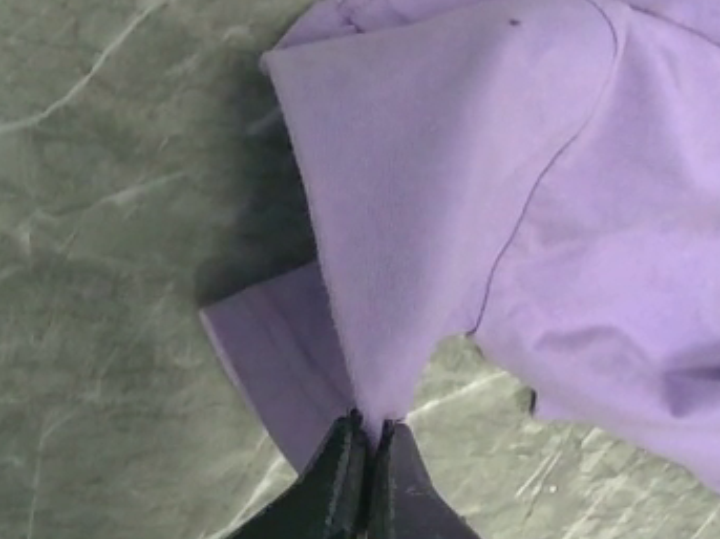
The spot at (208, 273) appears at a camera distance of 260 mm.
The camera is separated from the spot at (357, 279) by 164 mm.
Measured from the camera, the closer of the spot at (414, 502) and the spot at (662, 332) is the spot at (414, 502).
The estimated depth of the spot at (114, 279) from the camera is 246 mm.
